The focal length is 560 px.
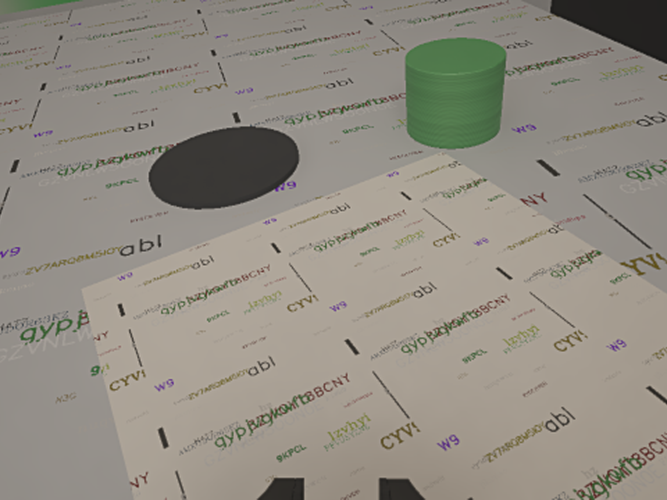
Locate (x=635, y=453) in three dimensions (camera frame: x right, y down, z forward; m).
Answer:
(0.094, 0.063, 0.173)

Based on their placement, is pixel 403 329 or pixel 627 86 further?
pixel 627 86

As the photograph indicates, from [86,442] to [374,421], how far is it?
102 mm

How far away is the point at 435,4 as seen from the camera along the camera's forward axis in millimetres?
559

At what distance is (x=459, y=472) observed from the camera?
0.573ft

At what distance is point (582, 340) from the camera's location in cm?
21.0

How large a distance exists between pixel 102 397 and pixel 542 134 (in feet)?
0.906

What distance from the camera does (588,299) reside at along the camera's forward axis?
0.226 m

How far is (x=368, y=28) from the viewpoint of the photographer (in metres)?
0.524

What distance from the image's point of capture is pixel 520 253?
0.828 feet

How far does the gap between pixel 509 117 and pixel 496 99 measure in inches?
1.54

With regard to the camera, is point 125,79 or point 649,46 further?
point 649,46

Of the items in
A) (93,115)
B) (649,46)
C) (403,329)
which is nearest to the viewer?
(403,329)

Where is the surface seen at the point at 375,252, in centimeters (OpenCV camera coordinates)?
(2.0, 0.1, 26.4)

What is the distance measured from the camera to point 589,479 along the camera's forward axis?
16.9 cm

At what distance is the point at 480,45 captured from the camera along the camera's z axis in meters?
0.333

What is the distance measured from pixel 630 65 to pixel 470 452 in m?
0.337
